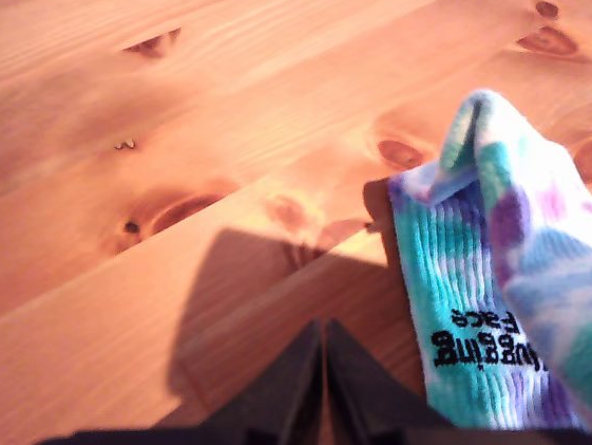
3D dist the sock near (x=512, y=278) to pixel (x=342, y=242) (centimeters)	8.2
pixel (x=515, y=387) z-depth (centimeters)	19.1
pixel (x=73, y=171) or the sock near (x=512, y=278) farther away	pixel (x=73, y=171)
distance between pixel (x=434, y=96) and pixel (x=559, y=329) (centimeters)	15.9
distance from camera to pixel (x=67, y=279) (centimeters)	20.1
camera distance difference pixel (x=434, y=96) vs pixel (x=342, y=242) (centimeters)	3.9
more distant of pixel (x=88, y=280) / pixel (x=559, y=329)	pixel (x=88, y=280)
